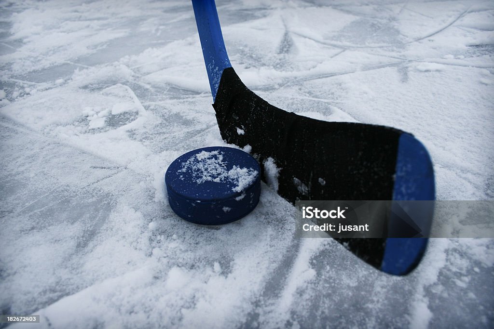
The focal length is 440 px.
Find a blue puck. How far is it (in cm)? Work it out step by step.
Position in the image: (213, 185)
Edge pixels: (166, 190), (260, 180)
Size in pixels = √((260 - 166)² + (190 - 180)²) = 95 px
Real size ≈ 7.6 cm
Distance from the camera = focal length · real size / size in pixels = 440 · 7.6 / 95 = 35.2 cm
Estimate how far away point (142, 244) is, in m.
0.35
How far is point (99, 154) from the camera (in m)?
0.47
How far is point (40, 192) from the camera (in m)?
0.41
